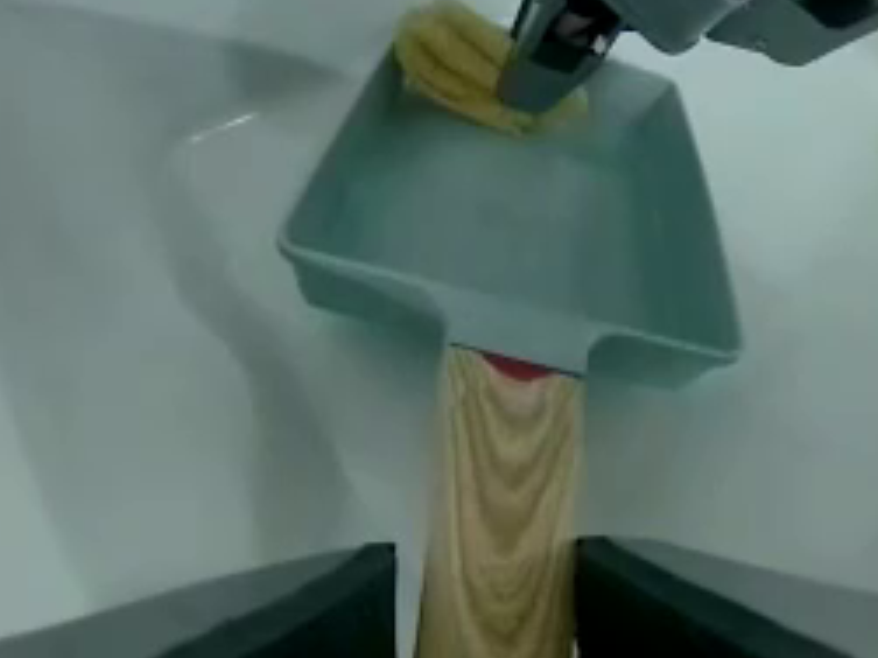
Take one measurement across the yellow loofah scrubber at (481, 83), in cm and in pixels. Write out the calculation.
Physical size ~ 4.7 cm
Opposite edges: (465, 117), (505, 36)
Size in the image = sqrt((505 - 465)**2 + (117 - 36)**2) = 90 px
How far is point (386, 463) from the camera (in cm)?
18.8
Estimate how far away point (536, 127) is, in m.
0.284
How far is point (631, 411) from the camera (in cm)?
21.0
